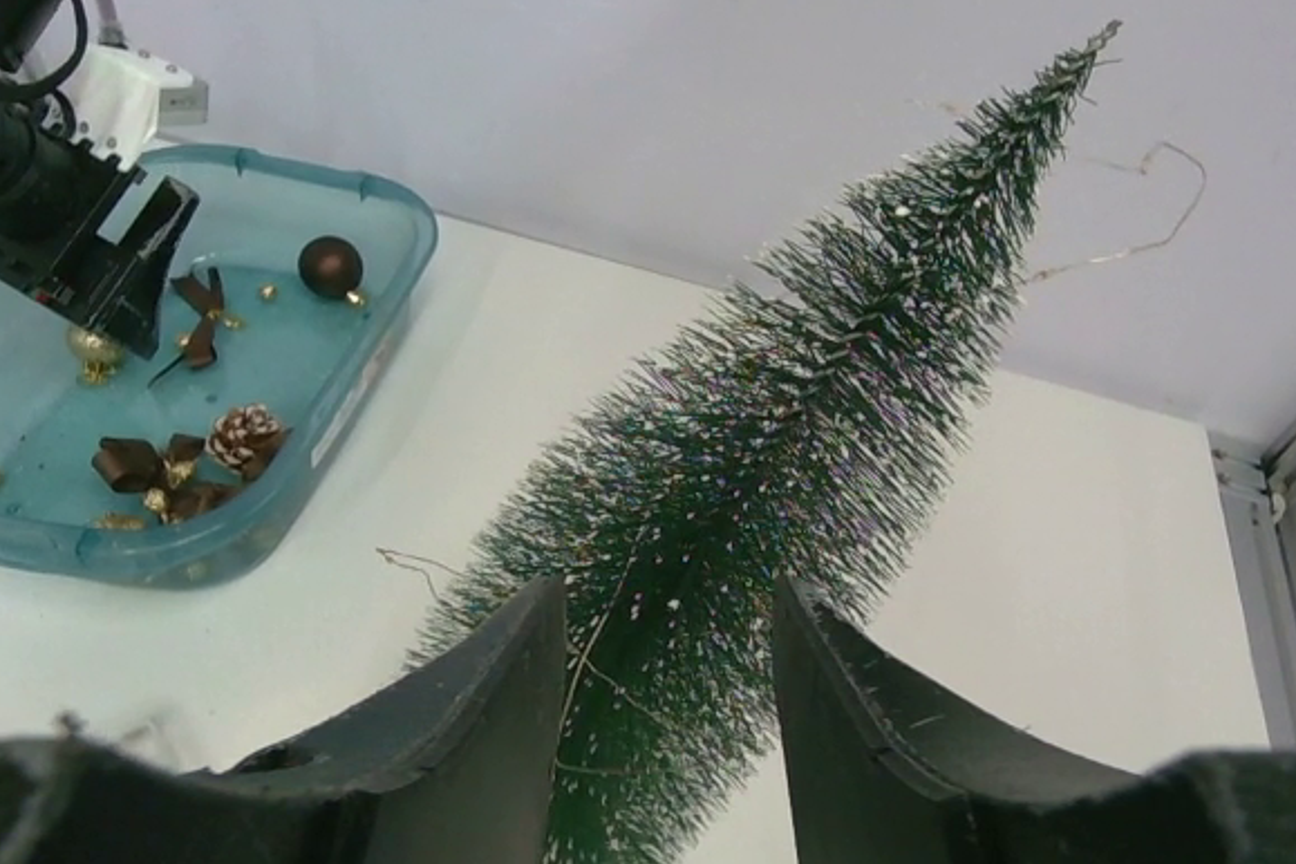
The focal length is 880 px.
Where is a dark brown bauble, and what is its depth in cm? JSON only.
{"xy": [332, 267], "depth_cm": 64.9}
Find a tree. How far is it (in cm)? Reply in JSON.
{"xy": [780, 446], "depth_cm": 20.0}
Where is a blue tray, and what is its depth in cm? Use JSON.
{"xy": [307, 357], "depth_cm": 62.3}
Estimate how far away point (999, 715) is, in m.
0.518
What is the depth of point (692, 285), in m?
0.744
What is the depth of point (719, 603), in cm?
22.0
